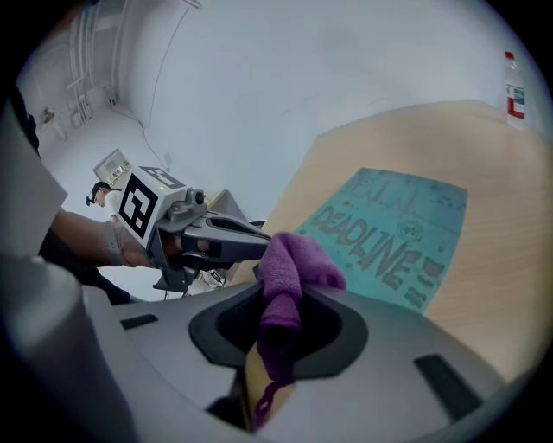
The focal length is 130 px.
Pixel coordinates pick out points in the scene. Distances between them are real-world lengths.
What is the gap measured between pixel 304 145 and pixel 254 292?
931 mm

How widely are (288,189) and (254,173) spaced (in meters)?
0.91

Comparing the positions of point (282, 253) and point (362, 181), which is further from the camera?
point (362, 181)

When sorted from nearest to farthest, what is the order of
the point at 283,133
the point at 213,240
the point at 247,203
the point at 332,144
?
the point at 213,240 < the point at 332,144 < the point at 283,133 < the point at 247,203

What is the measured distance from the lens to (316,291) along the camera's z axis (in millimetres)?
82

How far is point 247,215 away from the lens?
1.85 metres

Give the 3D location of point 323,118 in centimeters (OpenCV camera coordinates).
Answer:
(25.8, -58.5, 62.7)

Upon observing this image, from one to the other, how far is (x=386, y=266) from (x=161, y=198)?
0.22 m

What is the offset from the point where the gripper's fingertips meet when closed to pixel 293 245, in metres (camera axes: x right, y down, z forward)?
(0.019, -0.030, 0.005)

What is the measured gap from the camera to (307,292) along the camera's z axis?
0.277ft

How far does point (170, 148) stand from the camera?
4.536 ft

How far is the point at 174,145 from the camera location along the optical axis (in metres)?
1.32

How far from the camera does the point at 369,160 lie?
0.27 meters

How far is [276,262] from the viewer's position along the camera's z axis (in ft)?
0.33

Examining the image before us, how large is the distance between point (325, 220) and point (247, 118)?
998mm

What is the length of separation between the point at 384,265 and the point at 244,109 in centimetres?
109.7

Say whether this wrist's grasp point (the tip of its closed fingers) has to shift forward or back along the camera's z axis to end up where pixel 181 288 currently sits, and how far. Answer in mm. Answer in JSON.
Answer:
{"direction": "forward", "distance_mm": 37}

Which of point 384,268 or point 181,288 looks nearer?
point 384,268

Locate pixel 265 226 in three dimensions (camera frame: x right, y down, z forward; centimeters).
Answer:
(-3.4, 1.9, 32.2)

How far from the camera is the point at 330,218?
177 mm

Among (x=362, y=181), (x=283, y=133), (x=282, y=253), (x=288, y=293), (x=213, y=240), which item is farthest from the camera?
(x=283, y=133)

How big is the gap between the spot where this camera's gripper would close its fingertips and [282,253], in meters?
0.03

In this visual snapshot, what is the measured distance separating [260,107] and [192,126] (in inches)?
32.65

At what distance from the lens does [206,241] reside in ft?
0.43

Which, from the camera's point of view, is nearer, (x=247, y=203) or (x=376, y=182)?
(x=376, y=182)

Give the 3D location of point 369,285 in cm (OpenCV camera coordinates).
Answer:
(8.2, 6.0, 9.7)

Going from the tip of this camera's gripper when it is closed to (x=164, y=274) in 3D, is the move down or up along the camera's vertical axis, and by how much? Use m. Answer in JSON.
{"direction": "down", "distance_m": 0.021}
